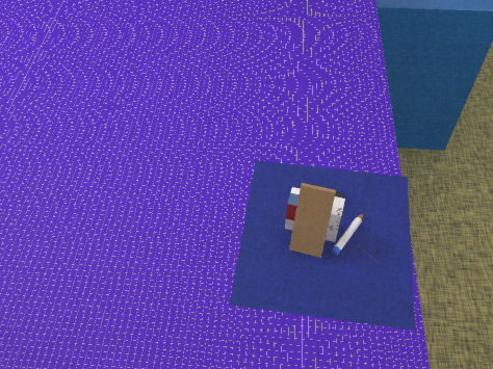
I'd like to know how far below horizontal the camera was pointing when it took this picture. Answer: Approximately 51 degrees.
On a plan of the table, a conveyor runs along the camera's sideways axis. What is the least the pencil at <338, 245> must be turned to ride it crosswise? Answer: Approximately 36 degrees.
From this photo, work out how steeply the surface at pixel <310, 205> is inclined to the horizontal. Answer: Approximately 68 degrees.
